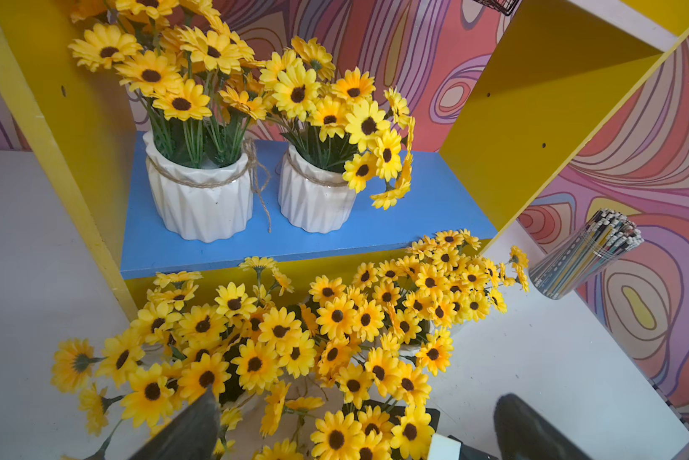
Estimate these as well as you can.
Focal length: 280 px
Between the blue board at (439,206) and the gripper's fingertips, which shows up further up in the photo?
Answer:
the blue board at (439,206)
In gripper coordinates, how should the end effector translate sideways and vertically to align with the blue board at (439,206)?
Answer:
right: 13 cm, down: 6 cm
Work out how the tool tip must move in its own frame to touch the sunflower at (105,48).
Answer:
left: 16 cm, up: 11 cm, forward: 16 cm
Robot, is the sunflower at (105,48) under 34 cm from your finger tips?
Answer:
yes
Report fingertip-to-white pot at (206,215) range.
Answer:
22 cm
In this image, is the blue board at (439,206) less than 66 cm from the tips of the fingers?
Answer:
yes
